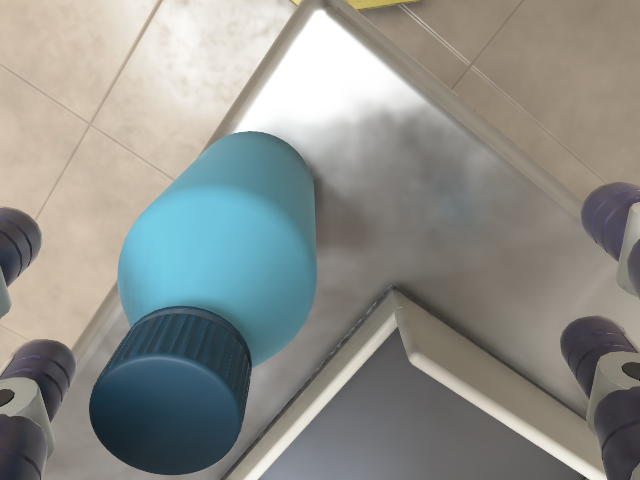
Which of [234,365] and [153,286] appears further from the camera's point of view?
[153,286]

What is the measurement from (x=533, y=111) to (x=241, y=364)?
115.5 centimetres

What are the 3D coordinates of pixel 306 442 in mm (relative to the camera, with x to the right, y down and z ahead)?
(-9, 142, 345)

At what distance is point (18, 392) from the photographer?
17.4 centimetres

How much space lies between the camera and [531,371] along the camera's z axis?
33.6 cm

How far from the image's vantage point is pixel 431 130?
0.276 m

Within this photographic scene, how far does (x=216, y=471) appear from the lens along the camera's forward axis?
0.363m

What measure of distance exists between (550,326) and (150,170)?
1004mm

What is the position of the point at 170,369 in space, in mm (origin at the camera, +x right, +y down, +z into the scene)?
(-32, 27, 104)

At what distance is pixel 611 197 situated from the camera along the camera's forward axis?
177 millimetres

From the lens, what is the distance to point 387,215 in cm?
29.3

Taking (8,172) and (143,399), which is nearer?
(143,399)

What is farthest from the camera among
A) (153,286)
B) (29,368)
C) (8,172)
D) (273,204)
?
(8,172)

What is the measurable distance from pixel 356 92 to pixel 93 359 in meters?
0.240

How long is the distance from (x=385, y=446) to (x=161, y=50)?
0.968 metres

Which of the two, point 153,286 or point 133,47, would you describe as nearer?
point 153,286

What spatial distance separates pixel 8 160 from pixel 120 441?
123.4 cm

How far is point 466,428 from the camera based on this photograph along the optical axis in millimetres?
343

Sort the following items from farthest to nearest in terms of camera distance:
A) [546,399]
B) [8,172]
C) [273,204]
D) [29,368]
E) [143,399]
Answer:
[8,172], [546,399], [29,368], [273,204], [143,399]

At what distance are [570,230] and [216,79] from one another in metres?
0.924

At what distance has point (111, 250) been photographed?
1209 mm

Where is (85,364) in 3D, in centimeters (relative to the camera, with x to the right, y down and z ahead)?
(-15.6, 8.3, 32.7)

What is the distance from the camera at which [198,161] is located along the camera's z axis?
213 mm
